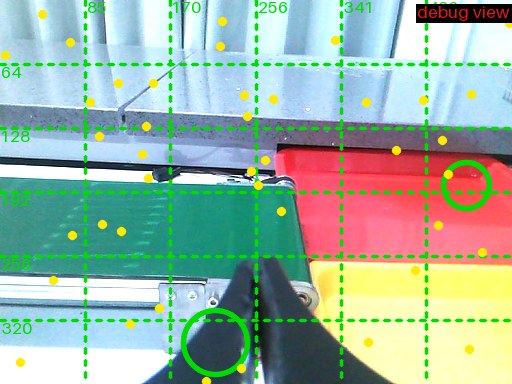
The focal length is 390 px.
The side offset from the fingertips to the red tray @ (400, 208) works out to 7.2in to the right.
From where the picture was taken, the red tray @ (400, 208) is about 20.0in away.
